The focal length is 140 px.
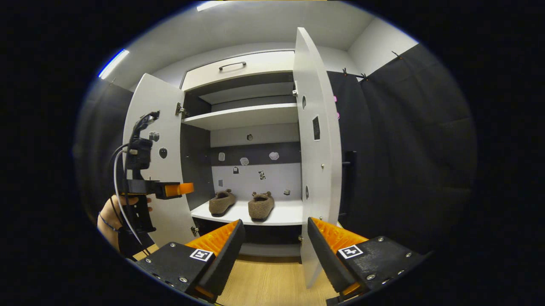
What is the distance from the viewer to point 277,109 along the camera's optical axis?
52.4 cm

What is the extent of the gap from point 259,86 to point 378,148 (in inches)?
38.65

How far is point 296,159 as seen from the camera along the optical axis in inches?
29.03

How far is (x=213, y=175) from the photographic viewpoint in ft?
2.530

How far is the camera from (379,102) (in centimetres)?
80.0

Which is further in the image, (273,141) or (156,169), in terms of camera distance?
(273,141)

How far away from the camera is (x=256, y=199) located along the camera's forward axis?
56.6cm

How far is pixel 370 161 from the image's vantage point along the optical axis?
845 millimetres

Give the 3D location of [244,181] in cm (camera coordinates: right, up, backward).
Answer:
(-16.4, -16.2, -75.8)

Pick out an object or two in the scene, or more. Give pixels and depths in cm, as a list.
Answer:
- handle (232, 65): 47.9 cm

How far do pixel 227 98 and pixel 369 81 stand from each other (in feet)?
4.049

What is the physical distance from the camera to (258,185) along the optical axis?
29.64 inches

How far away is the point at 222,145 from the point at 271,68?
54.7 cm

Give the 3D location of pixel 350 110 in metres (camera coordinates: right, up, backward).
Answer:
(0.606, 0.413, -0.899)

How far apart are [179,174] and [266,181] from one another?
456mm

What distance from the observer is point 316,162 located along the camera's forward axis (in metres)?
0.237

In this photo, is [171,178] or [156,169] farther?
[171,178]

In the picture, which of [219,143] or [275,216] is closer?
[275,216]
